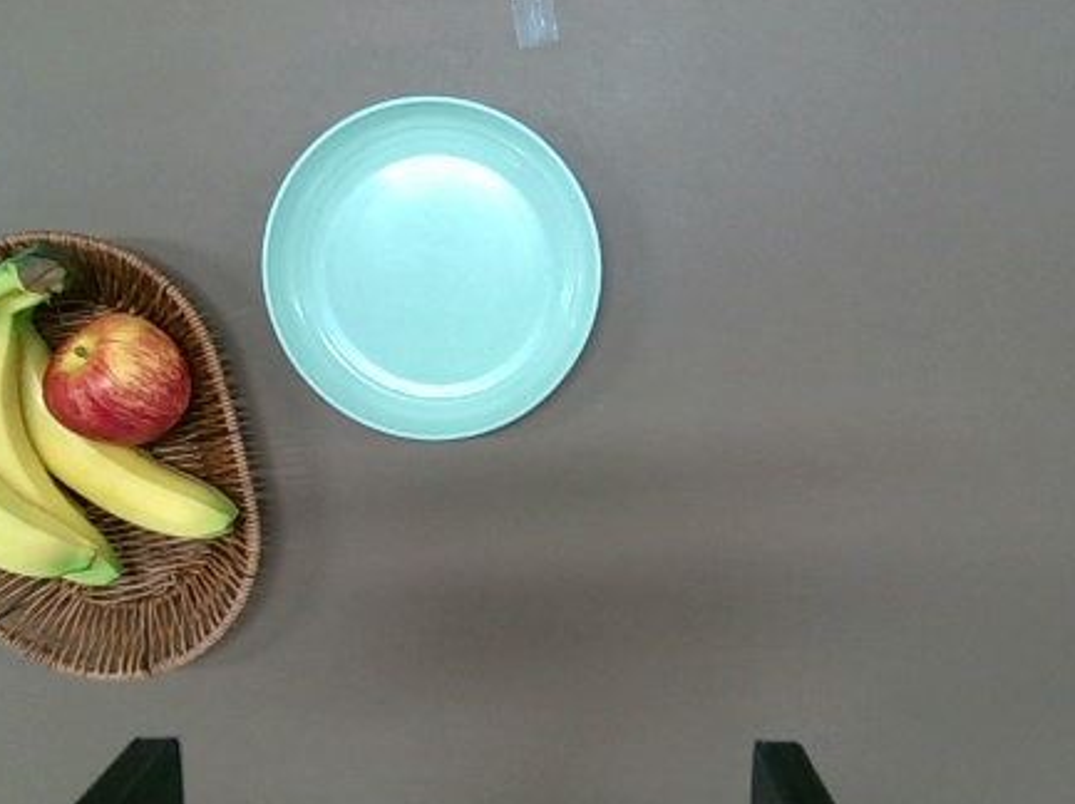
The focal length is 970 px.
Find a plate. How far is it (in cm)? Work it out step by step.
Location: (433, 249)
Edge pixels: (430, 98), (430, 437)
Apparent span = 437 - 98 = 339 px
Physical span: about 19.8 cm
Distance = focal length * physical span / apparent span = 970 * 19.8 / 339 = 56.7 cm
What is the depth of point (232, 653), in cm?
62.9
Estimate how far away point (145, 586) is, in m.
0.620
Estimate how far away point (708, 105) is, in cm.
55.9
